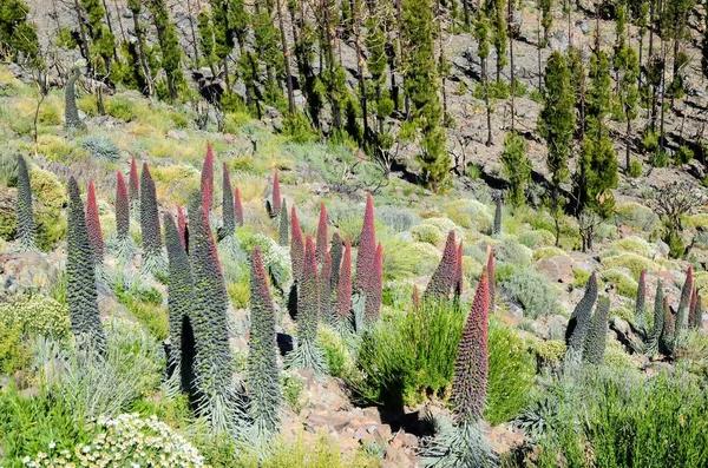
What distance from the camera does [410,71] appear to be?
91.3ft

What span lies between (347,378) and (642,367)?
22.9 feet

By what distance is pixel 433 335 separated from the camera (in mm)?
6684

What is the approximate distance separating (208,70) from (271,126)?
17.6 m

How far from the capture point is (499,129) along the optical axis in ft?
139

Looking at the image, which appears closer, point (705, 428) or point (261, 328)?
point (705, 428)

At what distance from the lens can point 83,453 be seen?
443 cm

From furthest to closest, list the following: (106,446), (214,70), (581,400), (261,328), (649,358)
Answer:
(214,70) → (649,358) → (581,400) → (261,328) → (106,446)

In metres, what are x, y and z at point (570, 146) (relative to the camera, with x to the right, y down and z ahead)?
(11.30, -4.56, 31.33)

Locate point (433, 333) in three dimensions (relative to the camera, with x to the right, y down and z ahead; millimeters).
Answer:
(886, 1103, 6680)

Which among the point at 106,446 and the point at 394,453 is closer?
the point at 106,446

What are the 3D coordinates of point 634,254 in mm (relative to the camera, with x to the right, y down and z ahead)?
(9407, 673, 20156)

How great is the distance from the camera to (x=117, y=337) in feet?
20.1

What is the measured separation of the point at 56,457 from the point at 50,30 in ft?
154

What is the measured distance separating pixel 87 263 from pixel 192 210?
3.54m

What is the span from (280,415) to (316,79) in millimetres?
27321

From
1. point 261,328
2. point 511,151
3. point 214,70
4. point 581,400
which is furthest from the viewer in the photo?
point 214,70

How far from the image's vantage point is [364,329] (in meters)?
8.09

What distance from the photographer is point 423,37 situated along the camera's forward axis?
1104 inches

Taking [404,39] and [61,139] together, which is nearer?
[61,139]

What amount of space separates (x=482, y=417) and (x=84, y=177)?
31.2ft

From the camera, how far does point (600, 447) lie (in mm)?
4367

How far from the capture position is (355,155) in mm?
26922
